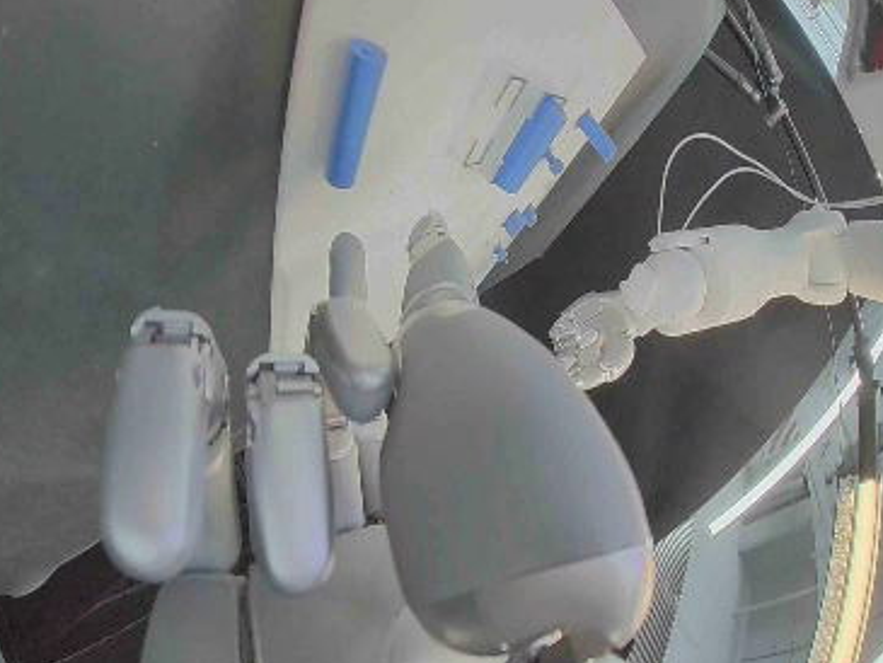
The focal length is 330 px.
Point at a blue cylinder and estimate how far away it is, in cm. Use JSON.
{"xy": [366, 61], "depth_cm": 9.3}
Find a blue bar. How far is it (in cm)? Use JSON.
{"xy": [535, 136], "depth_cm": 18.7}
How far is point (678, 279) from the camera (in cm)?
32.4
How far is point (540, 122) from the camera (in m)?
0.180
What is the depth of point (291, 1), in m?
0.077
